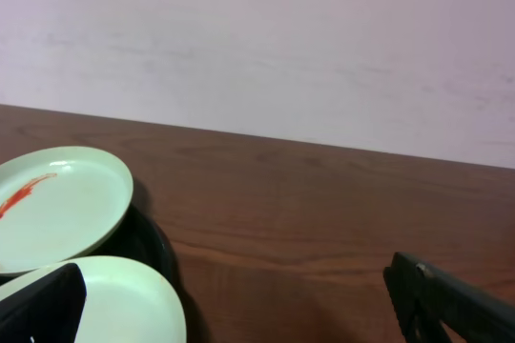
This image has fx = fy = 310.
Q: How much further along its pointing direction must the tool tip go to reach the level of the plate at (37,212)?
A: 0.216 meters
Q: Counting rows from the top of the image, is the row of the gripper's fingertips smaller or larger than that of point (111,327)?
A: Smaller
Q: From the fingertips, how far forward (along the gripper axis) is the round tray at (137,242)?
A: 0.188 meters
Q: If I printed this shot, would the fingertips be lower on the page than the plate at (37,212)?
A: Yes
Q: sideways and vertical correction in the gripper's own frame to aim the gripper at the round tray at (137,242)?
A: Left: 0.094 meters, down: 0.130 meters
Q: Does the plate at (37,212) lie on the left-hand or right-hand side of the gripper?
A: Left
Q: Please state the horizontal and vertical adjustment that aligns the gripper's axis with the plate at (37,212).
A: Left: 0.211 meters, down: 0.113 meters
